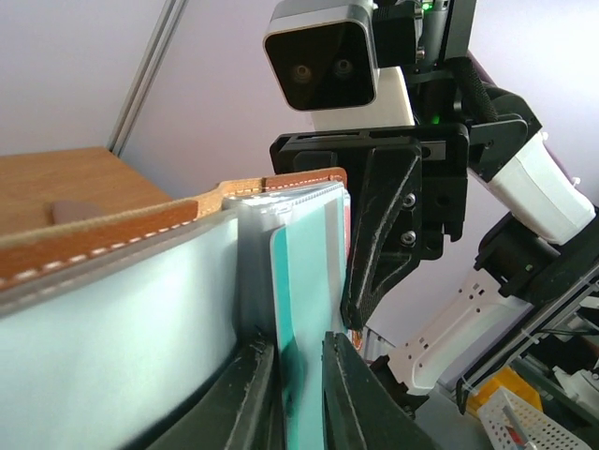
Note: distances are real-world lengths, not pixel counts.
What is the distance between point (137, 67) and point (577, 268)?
884 millimetres

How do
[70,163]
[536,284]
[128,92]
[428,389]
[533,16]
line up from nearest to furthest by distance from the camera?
1. [536,284]
2. [428,389]
3. [533,16]
4. [70,163]
5. [128,92]

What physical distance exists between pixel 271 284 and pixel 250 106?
780mm

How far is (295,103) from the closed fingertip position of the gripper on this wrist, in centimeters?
11.5

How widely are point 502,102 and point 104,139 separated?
88.0cm

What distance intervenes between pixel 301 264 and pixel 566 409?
151.2 cm

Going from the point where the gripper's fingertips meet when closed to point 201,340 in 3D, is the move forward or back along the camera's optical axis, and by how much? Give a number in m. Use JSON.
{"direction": "back", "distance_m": 0.019}

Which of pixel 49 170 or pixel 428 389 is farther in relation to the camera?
pixel 49 170

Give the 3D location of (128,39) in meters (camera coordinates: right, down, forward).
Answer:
(-0.346, -0.376, 0.749)

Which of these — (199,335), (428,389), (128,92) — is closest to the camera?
(199,335)

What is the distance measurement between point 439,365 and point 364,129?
16.41 inches

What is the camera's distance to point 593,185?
2.219 ft

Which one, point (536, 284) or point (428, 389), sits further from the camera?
point (428, 389)

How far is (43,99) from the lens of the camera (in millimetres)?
663

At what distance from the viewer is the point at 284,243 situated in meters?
0.084

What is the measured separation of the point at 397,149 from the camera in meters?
0.162

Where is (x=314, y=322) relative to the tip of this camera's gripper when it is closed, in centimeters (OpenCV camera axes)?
(0.5, -0.6, 0.8)

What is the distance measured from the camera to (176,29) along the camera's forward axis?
79.9 centimetres

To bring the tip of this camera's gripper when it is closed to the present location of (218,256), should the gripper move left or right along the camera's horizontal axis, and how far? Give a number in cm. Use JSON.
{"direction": "left", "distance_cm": 1.8}

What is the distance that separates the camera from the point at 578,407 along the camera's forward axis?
116.2 centimetres

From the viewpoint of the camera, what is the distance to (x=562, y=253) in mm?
397

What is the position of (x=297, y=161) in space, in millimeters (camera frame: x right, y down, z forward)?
(0, -30, 180)

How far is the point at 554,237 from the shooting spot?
382 mm

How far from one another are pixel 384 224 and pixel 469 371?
850 millimetres

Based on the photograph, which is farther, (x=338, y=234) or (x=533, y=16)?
(x=533, y=16)

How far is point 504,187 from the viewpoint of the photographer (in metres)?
0.313

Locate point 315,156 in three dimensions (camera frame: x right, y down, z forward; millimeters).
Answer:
(9, -32, 177)
